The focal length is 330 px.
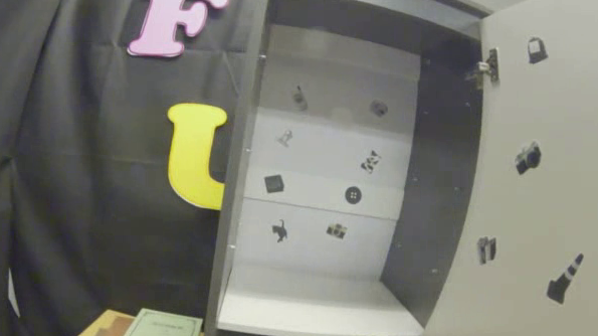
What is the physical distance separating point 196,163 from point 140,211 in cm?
23.3

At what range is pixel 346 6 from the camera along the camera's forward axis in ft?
1.59

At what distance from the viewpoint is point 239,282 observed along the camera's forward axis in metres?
0.60

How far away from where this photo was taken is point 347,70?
2.418ft

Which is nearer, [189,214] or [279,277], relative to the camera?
[279,277]

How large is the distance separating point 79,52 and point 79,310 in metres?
1.00

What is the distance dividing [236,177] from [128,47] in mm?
803

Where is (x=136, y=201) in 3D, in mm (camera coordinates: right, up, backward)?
(-468, -104, -834)

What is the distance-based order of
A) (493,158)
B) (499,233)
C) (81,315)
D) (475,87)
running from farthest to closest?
(81,315) > (475,87) > (493,158) > (499,233)

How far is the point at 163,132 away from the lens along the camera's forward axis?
86.7 centimetres

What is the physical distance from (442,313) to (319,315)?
219 mm

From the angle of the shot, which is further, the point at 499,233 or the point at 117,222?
the point at 117,222

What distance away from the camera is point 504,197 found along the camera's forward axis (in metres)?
0.38

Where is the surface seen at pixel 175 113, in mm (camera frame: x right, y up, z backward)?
(-352, 189, -872)

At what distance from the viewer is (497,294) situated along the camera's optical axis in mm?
330

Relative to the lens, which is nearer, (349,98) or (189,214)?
(349,98)

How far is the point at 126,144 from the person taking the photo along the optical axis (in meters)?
0.84

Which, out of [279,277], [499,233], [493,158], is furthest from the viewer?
[279,277]

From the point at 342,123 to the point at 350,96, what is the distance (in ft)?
0.26

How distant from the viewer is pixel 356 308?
0.56 meters

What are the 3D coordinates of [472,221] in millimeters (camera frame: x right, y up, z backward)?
(275, -85, -442)

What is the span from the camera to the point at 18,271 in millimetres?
714

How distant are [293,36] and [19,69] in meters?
0.86
